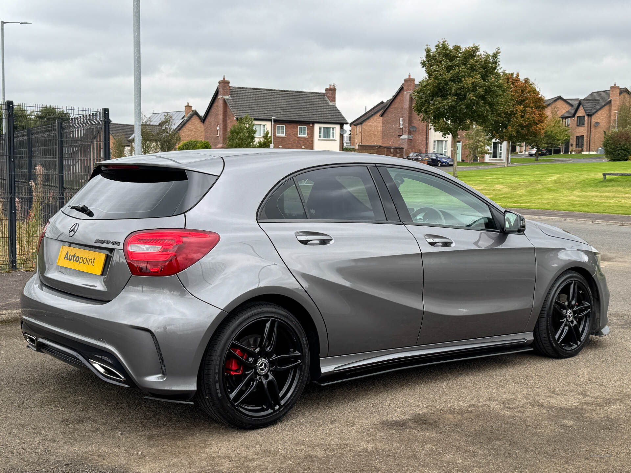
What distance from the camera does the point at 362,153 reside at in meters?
4.89

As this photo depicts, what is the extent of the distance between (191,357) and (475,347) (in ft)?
7.31

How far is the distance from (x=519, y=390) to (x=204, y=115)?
253 feet

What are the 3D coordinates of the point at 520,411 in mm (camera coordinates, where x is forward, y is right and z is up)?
(4164, 1281, -1096)

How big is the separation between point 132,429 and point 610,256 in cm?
986

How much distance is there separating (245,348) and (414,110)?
1794 inches

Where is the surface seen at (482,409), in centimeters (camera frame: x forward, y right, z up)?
(420, 105, -109)

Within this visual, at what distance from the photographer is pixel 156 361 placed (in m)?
3.47

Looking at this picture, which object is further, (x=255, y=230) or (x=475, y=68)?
(x=475, y=68)

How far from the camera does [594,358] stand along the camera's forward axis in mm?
5387

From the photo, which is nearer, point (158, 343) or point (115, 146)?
point (158, 343)

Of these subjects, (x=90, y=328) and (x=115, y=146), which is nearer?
(x=90, y=328)

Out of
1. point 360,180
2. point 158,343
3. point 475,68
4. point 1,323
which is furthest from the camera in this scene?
point 475,68

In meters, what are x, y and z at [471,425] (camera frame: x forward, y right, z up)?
(3.92, 0.92, -1.11)

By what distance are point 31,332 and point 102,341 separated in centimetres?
82

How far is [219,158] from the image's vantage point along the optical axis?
406 centimetres

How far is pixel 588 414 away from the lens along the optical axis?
13.5 feet

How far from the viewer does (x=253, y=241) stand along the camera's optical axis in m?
3.77

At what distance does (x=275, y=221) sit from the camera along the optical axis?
12.9 ft

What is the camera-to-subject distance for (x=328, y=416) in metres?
4.09

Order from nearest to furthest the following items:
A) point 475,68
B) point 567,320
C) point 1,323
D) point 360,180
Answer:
point 360,180, point 567,320, point 1,323, point 475,68

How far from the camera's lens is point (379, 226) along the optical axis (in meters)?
4.36

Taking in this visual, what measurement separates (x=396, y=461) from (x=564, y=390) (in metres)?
1.75
